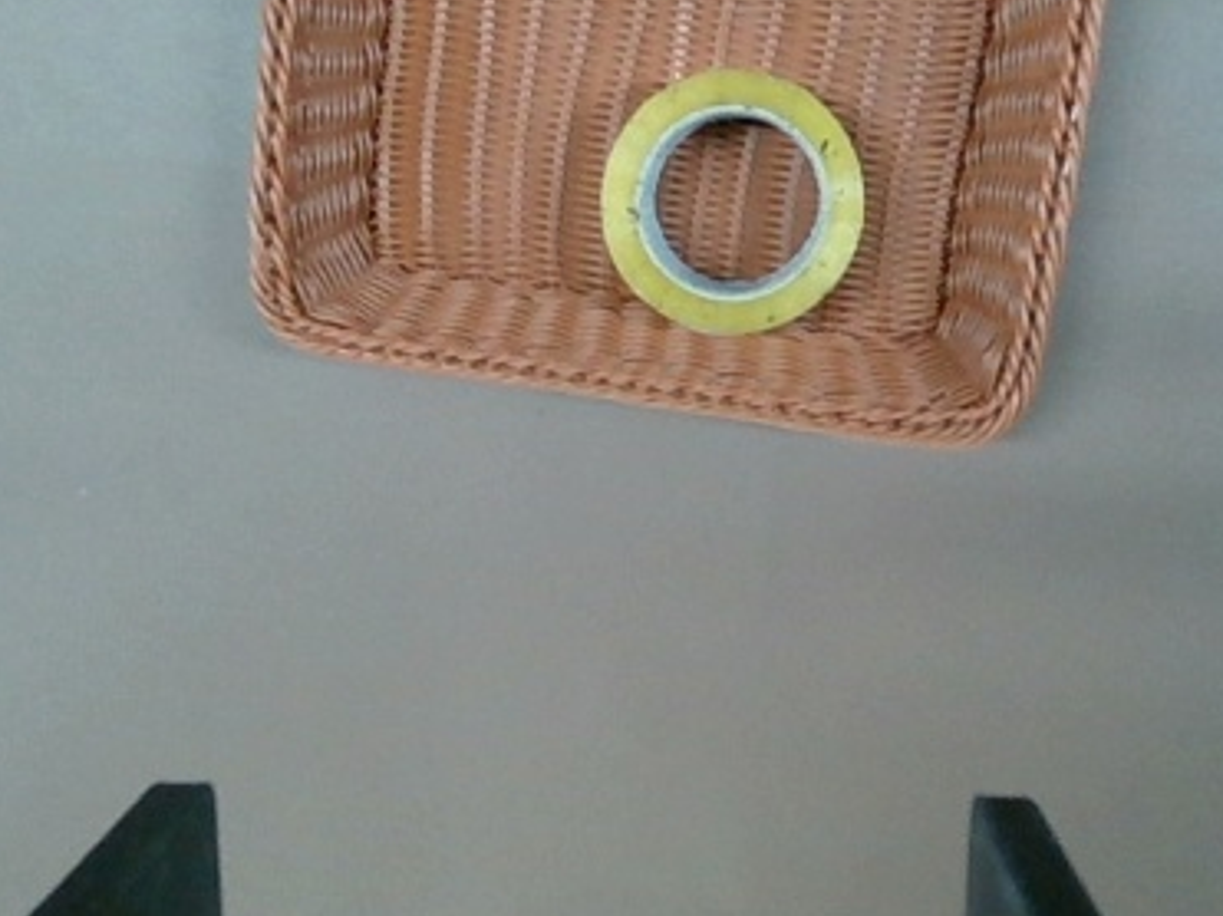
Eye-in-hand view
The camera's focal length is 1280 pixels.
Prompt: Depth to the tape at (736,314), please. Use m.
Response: 0.584

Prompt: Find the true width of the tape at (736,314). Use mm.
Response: 117

